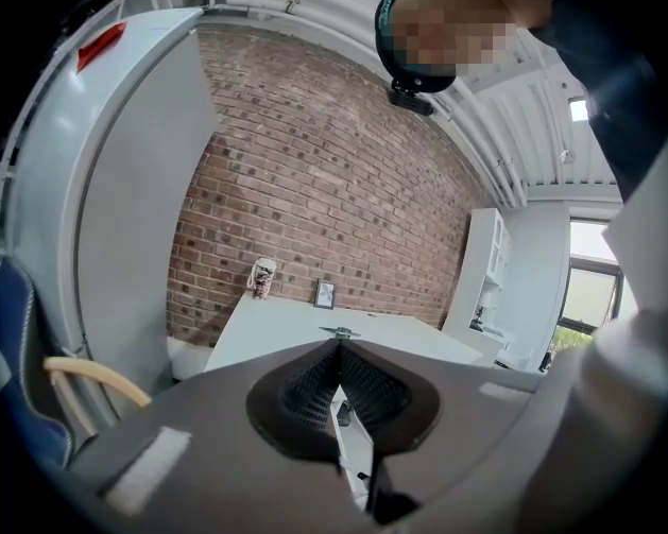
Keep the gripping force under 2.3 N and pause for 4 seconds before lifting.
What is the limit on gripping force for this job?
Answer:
Under 2.3 N.
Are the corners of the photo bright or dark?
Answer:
Mostly dark.
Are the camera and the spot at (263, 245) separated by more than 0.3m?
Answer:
Yes.
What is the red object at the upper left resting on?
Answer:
It is on top of the tall pale grey cabinet.
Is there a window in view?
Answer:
Yes, there is a window on the right side.
